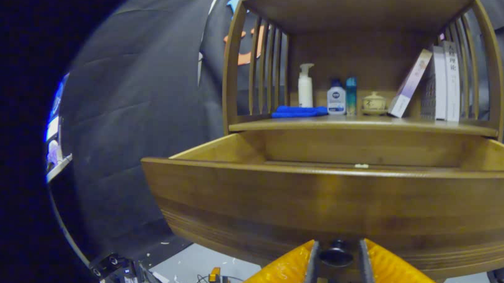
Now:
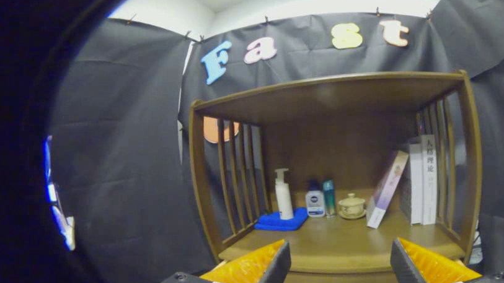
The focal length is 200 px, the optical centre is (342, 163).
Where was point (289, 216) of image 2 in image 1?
[309, 106]
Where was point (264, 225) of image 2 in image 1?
[282, 113]
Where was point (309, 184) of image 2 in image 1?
[332, 81]
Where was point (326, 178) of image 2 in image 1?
[350, 76]
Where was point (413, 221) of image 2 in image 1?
[437, 116]
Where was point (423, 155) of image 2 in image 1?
[446, 56]
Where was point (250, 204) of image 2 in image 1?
[271, 94]
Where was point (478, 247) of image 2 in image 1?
hidden
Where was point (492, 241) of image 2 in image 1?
out of view
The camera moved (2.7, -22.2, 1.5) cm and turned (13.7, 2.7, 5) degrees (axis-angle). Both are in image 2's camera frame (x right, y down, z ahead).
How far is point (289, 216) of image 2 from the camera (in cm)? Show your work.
Same point in image 1: (309, 106)
Lens distortion: too large to triangulate
Depth ≈ 59.4 cm
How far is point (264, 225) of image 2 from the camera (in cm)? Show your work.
Same point in image 1: (282, 113)
Lens distortion: too large to triangulate
Depth ≈ 52.7 cm
